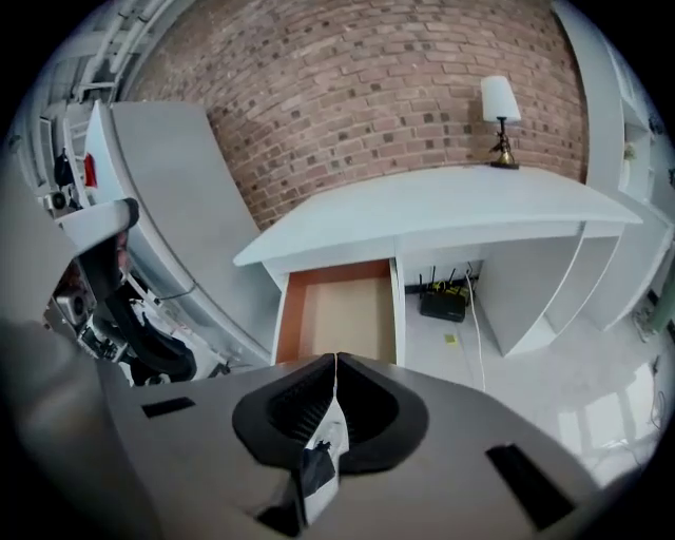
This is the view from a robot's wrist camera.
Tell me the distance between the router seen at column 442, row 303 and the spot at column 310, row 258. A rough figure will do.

919 mm

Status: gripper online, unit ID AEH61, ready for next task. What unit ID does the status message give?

The unit ID is AEH61.

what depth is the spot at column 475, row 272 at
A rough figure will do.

796 mm

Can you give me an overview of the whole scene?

The camera looks over a gripper towards a white desk against a brick wall, with a lamp on top and a drawer pulled open. A black device with antennas sits on the pale, shiny floor under the desk. There is a tall grey cabinet-like unit to the left and white shelving to the right.

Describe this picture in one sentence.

A wide-angle view from a gripper shows a white desk with an open, empty-looking drawer, standing in front of a brick wall.

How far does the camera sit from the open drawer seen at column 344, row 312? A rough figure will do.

446 mm

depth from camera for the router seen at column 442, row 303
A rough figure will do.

887 mm

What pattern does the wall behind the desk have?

It has a brick pattern, mostly reddish-brown with some darker bricks.

